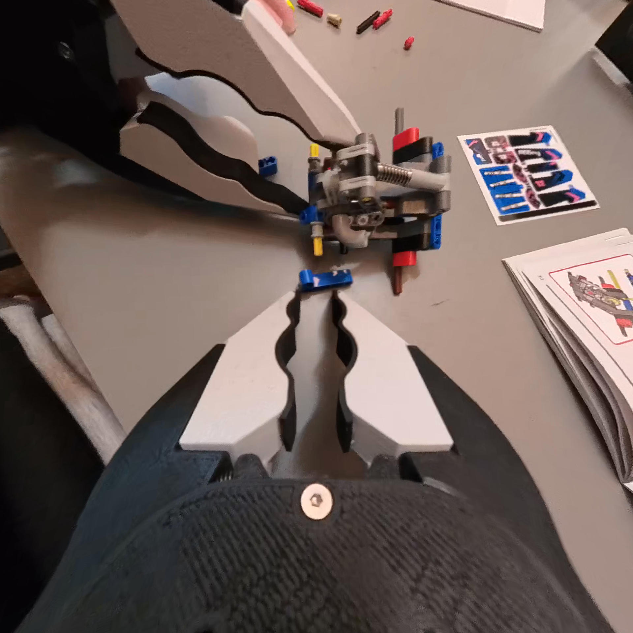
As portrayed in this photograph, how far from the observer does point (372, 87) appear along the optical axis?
20.9cm

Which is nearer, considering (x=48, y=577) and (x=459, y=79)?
(x=48, y=577)

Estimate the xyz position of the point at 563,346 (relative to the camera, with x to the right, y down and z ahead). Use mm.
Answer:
(143, 17, 154)

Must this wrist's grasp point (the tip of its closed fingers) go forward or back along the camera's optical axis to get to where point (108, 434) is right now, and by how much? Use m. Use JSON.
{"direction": "forward", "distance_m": 0.022}

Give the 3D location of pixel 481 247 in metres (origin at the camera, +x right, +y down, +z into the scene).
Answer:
(0.109, -0.046, 0.176)

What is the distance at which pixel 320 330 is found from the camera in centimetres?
15.2

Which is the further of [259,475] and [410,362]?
[410,362]

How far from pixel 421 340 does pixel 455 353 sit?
0.02 metres

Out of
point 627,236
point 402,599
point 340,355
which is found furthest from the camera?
point 627,236

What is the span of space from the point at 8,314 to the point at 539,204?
399 millimetres

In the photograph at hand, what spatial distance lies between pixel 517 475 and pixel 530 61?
0.34m

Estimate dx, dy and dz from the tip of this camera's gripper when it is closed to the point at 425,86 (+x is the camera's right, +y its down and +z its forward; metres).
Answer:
(0.088, -0.171, 0.062)

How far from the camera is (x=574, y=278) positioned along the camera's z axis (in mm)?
167

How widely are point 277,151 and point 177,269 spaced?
106 millimetres

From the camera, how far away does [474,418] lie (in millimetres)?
69

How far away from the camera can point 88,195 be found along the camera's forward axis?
16.2 centimetres

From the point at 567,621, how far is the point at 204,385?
8.3cm

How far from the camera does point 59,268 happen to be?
0.487ft

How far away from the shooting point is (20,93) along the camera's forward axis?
10.8 centimetres

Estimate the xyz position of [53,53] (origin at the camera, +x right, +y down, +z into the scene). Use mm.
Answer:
(-94, -94, 95)

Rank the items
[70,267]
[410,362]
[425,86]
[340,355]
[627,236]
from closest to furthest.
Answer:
[410,362] < [340,355] < [70,267] < [627,236] < [425,86]

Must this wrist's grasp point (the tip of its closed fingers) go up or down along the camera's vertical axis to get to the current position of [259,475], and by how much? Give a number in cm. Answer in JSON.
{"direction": "down", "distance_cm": 4.8}

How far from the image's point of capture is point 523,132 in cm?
20.9

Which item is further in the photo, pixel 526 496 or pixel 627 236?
pixel 627 236

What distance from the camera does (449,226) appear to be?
0.588ft

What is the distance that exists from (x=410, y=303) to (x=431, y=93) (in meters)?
0.18

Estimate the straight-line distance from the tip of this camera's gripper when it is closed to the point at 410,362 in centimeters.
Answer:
7.9
